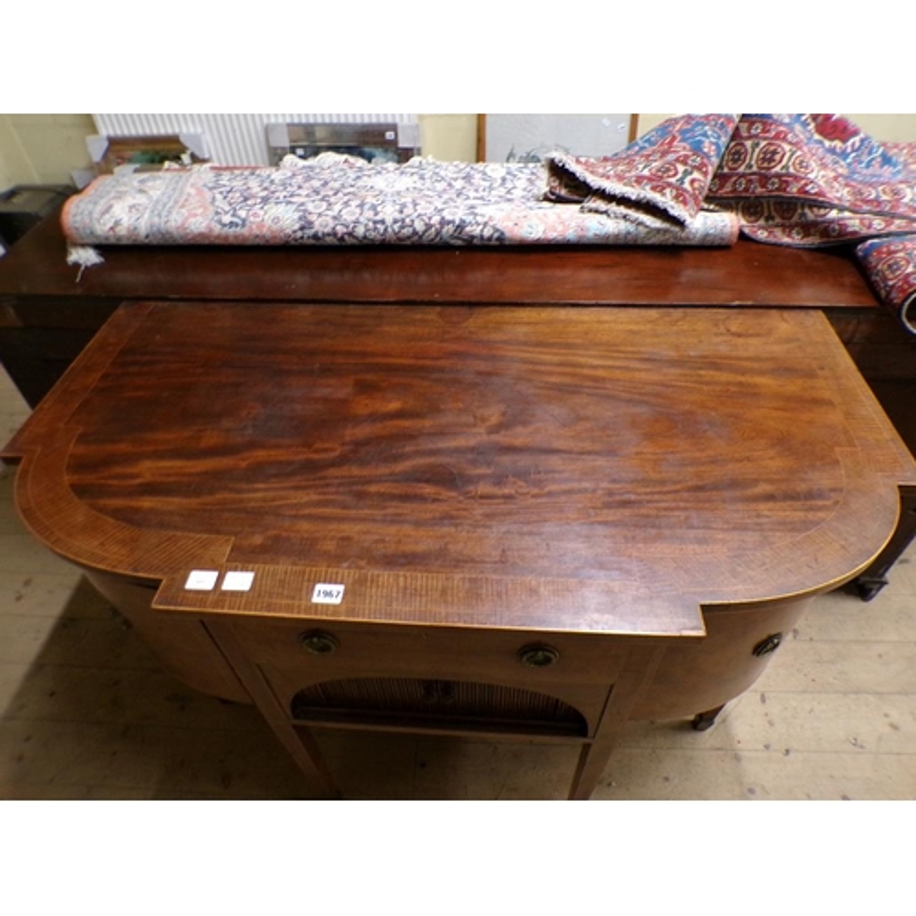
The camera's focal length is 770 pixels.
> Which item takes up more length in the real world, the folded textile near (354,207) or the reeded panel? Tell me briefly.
The folded textile is larger.
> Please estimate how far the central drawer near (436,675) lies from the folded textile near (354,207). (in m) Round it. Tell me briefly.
Looks like 1.0 m.
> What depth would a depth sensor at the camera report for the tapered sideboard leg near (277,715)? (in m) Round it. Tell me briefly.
Somewhere near 1.2 m.
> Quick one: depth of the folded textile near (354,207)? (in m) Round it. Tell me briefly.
1.6 m or so.
